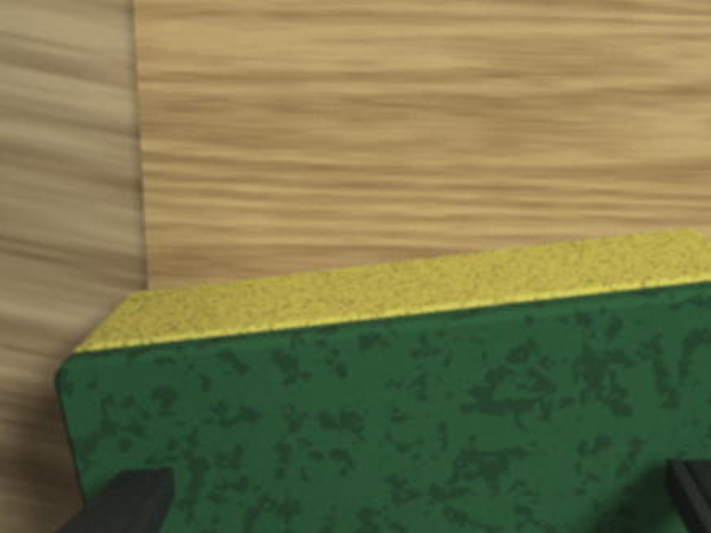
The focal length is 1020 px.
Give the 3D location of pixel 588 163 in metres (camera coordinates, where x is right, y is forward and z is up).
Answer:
(0.041, 0.176, 0.018)

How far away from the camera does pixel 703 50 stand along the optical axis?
0.17m

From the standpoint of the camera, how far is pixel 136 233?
0.18m

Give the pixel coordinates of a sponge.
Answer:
[435, 469]

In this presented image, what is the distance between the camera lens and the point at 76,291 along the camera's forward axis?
189 millimetres

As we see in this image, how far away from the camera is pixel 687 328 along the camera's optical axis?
0.14 metres

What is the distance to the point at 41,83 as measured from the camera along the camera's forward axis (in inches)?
7.06

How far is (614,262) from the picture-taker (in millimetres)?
162

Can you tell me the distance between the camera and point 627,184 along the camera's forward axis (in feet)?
0.58

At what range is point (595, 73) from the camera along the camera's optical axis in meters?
0.17
